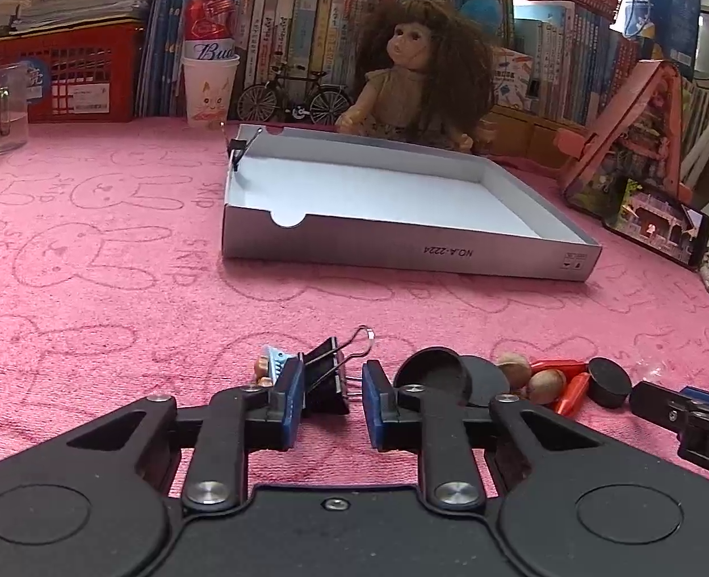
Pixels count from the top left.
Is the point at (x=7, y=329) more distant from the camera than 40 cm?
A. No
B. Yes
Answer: A
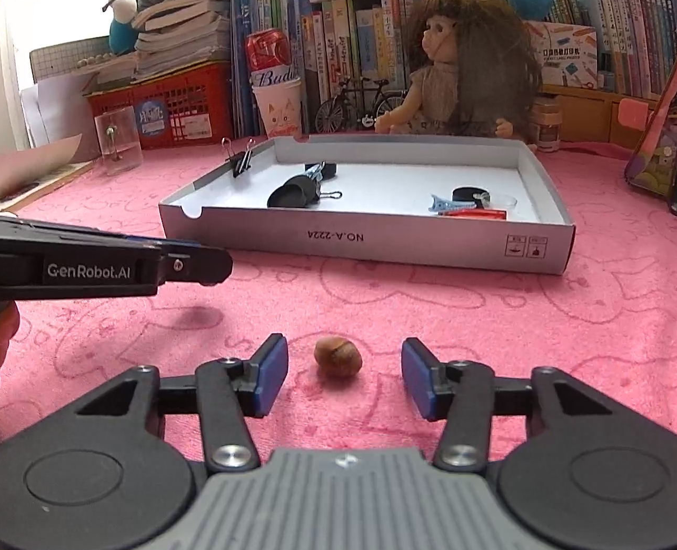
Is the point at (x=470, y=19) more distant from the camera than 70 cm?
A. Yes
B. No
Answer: B
